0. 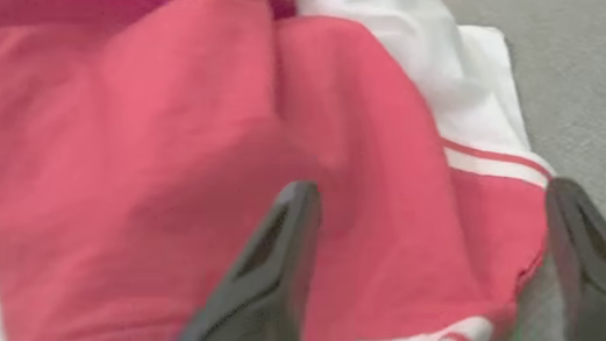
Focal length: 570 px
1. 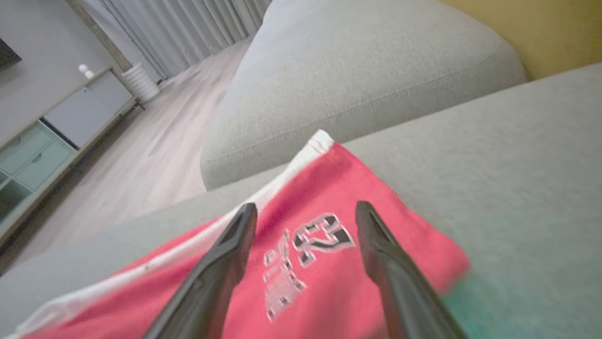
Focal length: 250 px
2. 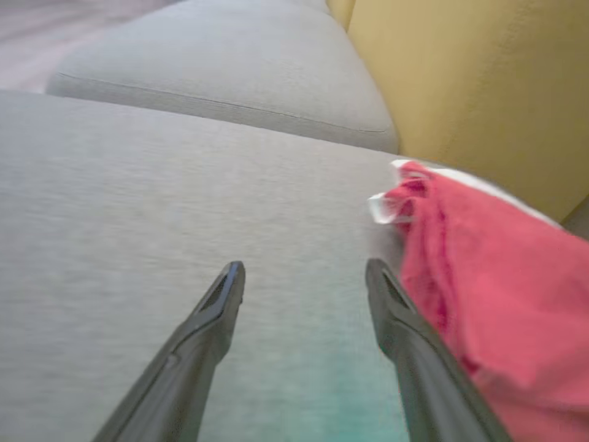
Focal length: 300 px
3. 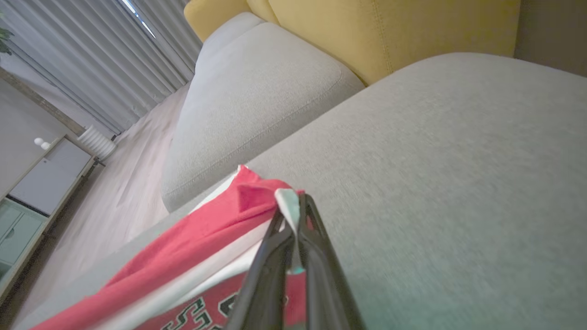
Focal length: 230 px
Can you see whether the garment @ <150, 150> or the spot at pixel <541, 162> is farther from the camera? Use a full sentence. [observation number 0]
Between the garment @ <150, 150> and the spot at pixel <541, 162>, the more distant from the lens is the spot at pixel <541, 162>.
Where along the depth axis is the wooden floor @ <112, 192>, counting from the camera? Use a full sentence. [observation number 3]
Looking through the camera, the wooden floor @ <112, 192> is about 184.5 cm away.
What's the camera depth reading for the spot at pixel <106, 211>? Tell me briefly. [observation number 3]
The depth of the spot at pixel <106, 211> is 165.2 cm.
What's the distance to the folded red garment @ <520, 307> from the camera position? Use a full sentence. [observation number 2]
The camera is separated from the folded red garment @ <520, 307> by 12.0 cm.
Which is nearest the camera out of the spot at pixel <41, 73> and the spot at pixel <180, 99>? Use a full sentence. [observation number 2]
Between the spot at pixel <41, 73> and the spot at pixel <180, 99>, the one that comes first in depth is the spot at pixel <180, 99>.
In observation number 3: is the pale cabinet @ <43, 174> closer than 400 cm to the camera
yes
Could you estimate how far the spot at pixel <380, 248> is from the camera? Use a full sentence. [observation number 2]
The range from the camera to the spot at pixel <380, 248> is 19.1 cm.
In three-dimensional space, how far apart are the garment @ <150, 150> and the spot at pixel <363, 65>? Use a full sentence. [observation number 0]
The actual distance between the garment @ <150, 150> and the spot at pixel <363, 65> is close to 8.3 cm.
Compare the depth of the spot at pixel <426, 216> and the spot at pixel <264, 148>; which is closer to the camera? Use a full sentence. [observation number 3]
In the depth comparison of the spot at pixel <426, 216> and the spot at pixel <264, 148>, the closer one is the spot at pixel <426, 216>.
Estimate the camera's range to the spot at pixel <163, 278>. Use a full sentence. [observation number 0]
The picture puts the spot at pixel <163, 278> at a depth of 14.1 cm.
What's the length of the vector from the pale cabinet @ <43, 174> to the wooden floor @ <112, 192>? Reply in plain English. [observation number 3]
Straight-line distance, the pale cabinet @ <43, 174> to the wooden floor @ <112, 192>: 70.6 cm.
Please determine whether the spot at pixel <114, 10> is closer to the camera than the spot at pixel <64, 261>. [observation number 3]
no
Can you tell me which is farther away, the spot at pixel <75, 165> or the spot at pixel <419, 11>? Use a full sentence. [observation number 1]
Ranking the spot at pixel <75, 165> and the spot at pixel <419, 11> by depth, the farther comes out as the spot at pixel <75, 165>.
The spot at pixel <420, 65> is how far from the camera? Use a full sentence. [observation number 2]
The spot at pixel <420, 65> is at a depth of 52.0 cm.
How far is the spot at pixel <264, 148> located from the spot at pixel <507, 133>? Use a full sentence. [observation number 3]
In the real scene, the spot at pixel <264, 148> and the spot at pixel <507, 133> are separated by 39.3 cm, point to point.
